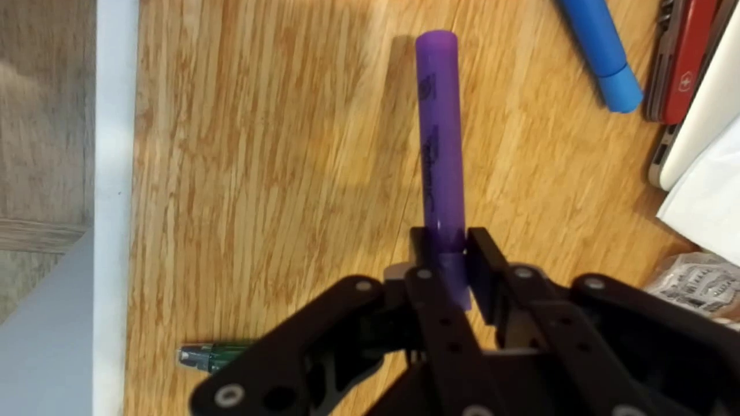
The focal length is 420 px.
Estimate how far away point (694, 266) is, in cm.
29.7
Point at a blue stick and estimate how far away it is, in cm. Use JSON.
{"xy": [601, 51], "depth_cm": 22.4}
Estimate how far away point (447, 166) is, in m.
0.165
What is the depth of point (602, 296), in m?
0.113
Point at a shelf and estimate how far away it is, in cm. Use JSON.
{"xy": [260, 202], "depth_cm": 22.4}
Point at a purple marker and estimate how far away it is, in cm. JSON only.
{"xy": [441, 139], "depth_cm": 16.6}
